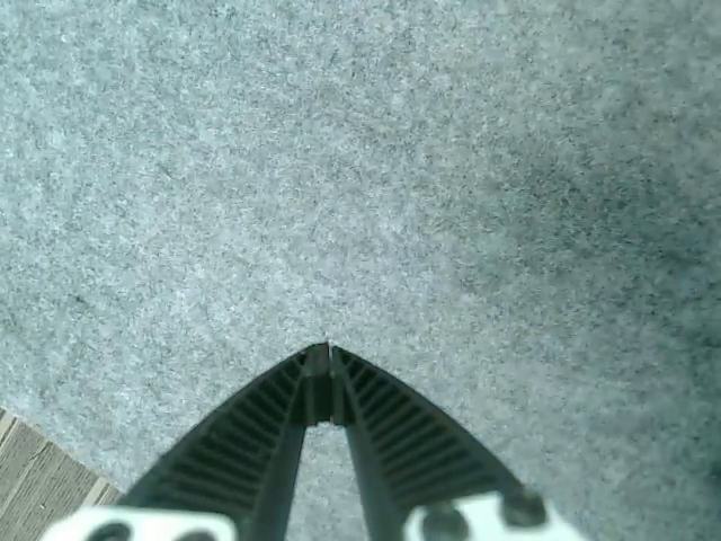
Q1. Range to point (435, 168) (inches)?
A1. 9.2

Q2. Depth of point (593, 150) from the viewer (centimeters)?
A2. 22.6

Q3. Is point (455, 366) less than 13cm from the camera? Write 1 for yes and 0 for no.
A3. 0

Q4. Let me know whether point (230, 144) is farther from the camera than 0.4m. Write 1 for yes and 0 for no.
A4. 0

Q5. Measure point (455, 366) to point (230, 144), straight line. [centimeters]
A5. 15.2

